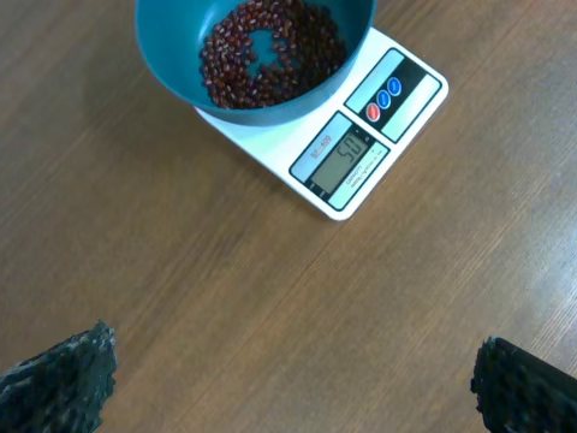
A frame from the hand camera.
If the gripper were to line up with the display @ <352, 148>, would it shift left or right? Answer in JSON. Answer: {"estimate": "right"}
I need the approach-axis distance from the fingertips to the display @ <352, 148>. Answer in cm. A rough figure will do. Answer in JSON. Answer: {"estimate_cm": 24}
